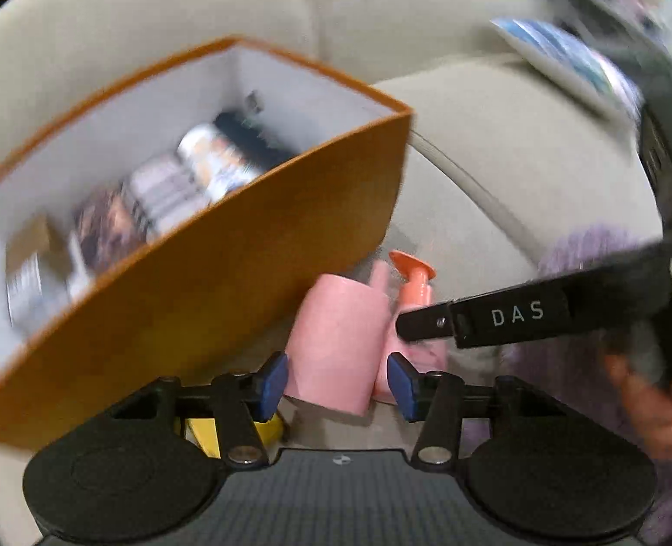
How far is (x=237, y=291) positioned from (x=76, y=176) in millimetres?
212

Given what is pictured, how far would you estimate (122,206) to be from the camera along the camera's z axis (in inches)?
8.85

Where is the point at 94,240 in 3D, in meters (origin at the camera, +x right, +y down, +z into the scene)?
(-0.198, -0.029, 0.207)

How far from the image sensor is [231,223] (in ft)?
0.376

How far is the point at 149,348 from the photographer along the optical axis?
0.410 ft

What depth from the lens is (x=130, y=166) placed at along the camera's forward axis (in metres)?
0.240

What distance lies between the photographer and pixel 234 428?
0.068 m

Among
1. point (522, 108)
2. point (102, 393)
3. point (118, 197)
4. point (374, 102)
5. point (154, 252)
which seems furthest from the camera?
point (522, 108)

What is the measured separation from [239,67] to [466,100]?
299 millimetres

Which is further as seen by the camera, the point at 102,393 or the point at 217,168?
the point at 217,168

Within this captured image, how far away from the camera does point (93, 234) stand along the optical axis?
0.687 feet

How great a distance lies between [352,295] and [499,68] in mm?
558

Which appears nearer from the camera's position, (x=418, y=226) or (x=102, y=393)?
(x=102, y=393)

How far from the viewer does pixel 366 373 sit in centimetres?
15.5

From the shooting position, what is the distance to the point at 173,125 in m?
0.245

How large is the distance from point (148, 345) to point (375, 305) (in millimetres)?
115

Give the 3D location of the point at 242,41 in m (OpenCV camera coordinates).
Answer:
(-0.079, -0.198, 0.211)

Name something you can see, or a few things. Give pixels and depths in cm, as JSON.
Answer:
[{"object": "orange box", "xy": [236, 263], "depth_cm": 13.3}, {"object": "pink cup", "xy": [340, 341], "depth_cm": 15.4}]
